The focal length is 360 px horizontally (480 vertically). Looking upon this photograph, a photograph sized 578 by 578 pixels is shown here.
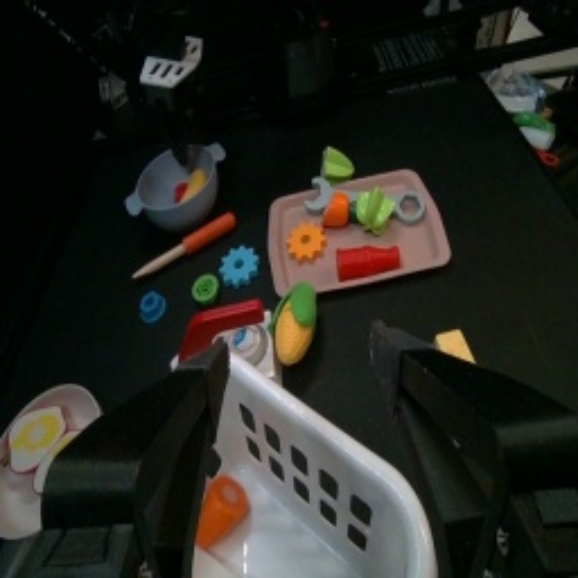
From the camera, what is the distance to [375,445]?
0.346 metres

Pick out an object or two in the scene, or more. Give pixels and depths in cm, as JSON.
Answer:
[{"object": "white rack", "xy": [314, 486], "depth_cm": 26.5}]

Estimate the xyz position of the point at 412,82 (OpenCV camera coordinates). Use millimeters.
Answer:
(232, -300, 671)

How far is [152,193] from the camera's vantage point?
56.0 centimetres

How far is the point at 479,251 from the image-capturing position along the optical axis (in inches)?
17.88

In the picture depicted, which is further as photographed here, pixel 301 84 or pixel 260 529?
pixel 301 84

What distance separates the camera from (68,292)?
1.729ft

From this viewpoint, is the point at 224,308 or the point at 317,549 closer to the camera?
the point at 317,549

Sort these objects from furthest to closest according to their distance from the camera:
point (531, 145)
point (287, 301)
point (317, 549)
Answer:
point (531, 145) > point (287, 301) > point (317, 549)

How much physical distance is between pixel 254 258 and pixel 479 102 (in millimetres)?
459

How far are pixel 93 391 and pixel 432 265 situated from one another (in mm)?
435

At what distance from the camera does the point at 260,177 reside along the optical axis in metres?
0.591

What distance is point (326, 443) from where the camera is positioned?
0.742 feet

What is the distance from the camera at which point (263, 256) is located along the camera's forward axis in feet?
1.646

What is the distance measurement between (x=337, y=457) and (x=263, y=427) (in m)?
0.074

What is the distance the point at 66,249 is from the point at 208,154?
0.266 metres

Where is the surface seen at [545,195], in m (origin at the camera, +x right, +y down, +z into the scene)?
(0.358, -0.102, 0.492)

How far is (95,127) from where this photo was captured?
0.741 metres
